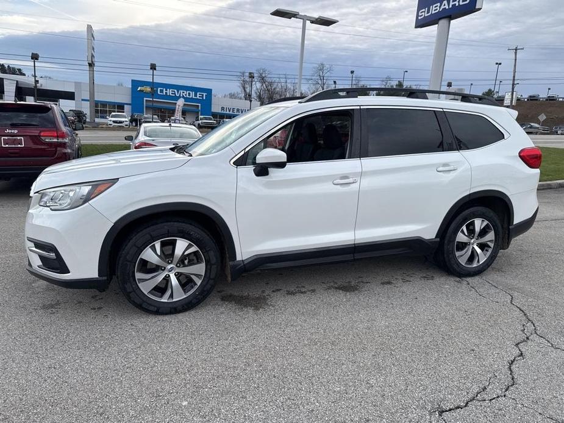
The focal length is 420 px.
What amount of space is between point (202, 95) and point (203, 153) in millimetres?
64963

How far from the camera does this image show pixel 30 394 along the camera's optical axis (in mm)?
2467

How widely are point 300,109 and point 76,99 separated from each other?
6896 centimetres

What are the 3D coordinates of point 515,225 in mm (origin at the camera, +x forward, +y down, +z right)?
(4625, 152, 2584)

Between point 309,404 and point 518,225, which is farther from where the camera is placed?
point 518,225

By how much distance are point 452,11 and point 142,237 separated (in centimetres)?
1039

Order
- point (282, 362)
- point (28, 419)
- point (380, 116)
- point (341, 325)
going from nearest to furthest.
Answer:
point (28, 419) < point (282, 362) < point (341, 325) < point (380, 116)

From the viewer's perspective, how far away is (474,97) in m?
4.68

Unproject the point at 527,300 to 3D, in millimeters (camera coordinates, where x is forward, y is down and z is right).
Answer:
(4023, 860, 2366)

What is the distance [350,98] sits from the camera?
403 centimetres

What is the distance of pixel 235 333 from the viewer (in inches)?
129

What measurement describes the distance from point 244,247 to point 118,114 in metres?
50.9

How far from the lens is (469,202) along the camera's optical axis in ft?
14.4

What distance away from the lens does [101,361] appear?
284cm

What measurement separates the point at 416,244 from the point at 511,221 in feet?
4.19

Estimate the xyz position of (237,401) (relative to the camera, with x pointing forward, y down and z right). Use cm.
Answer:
(246, 112, -26)

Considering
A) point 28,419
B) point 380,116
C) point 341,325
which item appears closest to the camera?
point 28,419

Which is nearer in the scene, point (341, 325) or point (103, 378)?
point (103, 378)

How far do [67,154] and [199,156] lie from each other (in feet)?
17.9

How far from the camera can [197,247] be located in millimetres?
3467

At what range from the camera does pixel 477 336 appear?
330 cm

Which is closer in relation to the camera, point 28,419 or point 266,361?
point 28,419

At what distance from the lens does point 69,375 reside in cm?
266
